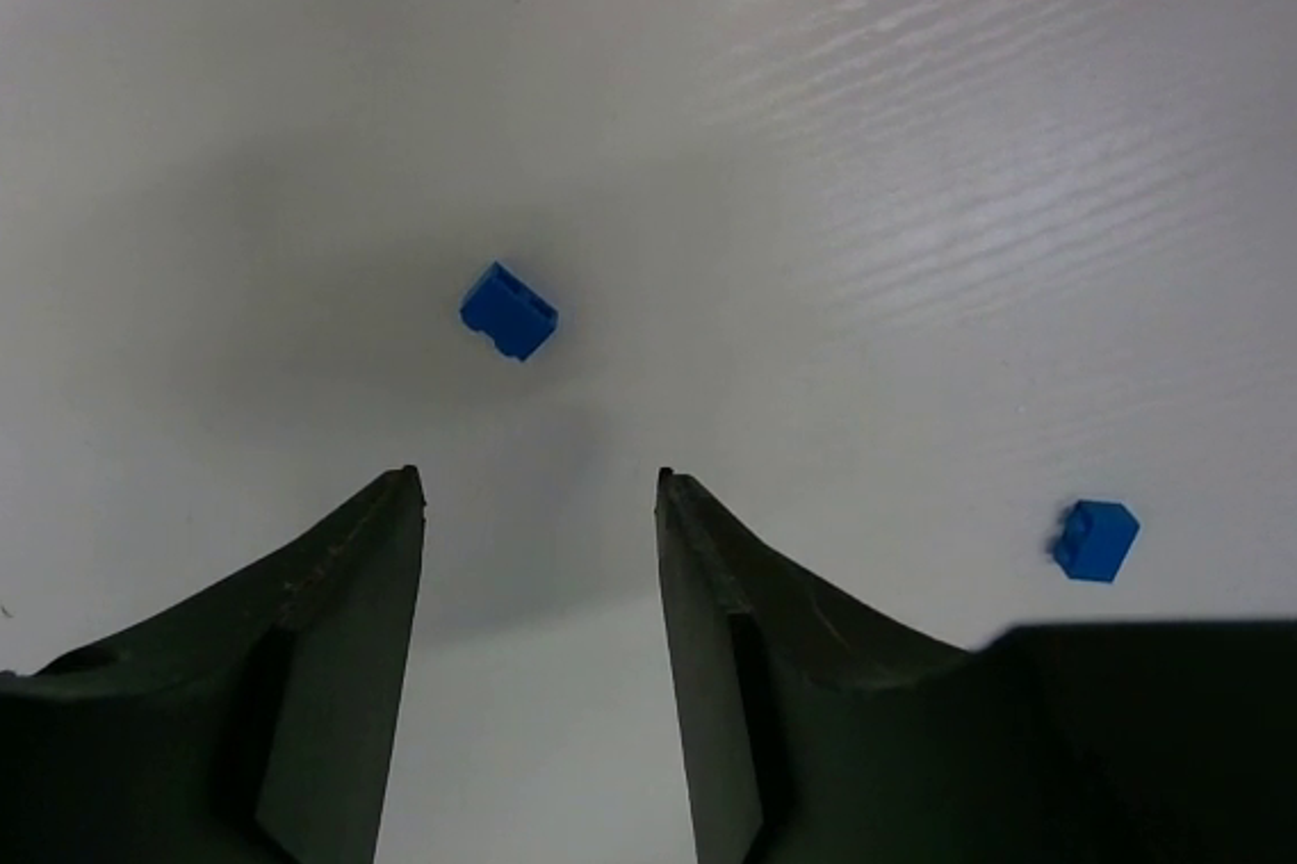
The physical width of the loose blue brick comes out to 1.4 cm.
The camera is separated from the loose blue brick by 18.5 cm.
